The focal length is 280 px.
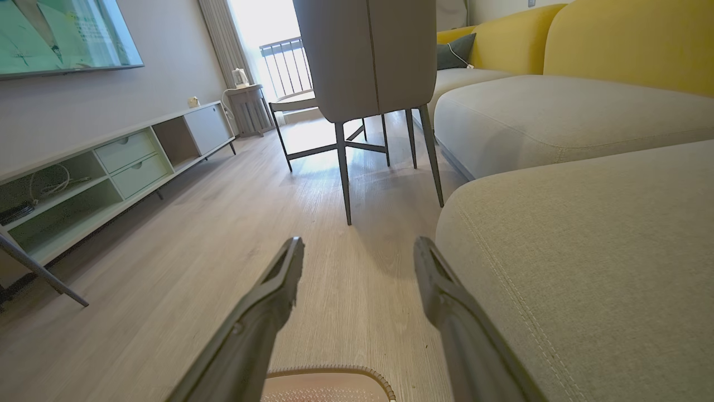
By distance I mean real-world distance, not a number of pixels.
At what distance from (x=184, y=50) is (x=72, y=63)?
134.2 centimetres

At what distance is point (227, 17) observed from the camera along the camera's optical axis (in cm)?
314.5

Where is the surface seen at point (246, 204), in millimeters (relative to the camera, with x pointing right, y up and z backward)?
(-627, -27, -1569)

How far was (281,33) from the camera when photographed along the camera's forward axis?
3421mm

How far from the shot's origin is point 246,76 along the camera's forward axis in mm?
3421

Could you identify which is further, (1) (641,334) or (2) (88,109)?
(2) (88,109)

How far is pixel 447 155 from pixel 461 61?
1328 mm

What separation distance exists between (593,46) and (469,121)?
74.1 centimetres

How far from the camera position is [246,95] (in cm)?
335.5

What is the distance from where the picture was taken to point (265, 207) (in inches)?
57.85

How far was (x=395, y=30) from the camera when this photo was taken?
2.578 ft

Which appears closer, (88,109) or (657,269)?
(657,269)

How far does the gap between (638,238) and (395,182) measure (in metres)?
1.13

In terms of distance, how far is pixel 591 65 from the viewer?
119.2cm

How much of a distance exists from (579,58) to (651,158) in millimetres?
1219

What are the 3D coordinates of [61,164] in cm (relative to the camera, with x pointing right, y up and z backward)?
(-153.8, 18.4, -137.1)

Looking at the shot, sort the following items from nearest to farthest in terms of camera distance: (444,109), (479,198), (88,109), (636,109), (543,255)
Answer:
(543,255), (479,198), (636,109), (444,109), (88,109)

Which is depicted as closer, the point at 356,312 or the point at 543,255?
the point at 543,255

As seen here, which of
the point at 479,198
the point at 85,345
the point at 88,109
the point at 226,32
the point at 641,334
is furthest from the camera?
the point at 226,32

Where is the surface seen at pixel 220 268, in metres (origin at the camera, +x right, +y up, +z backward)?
(-0.523, -0.268, -1.057)

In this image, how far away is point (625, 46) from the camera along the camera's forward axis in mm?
1015

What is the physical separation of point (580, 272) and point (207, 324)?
2.989 ft

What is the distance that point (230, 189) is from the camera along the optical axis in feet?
6.13
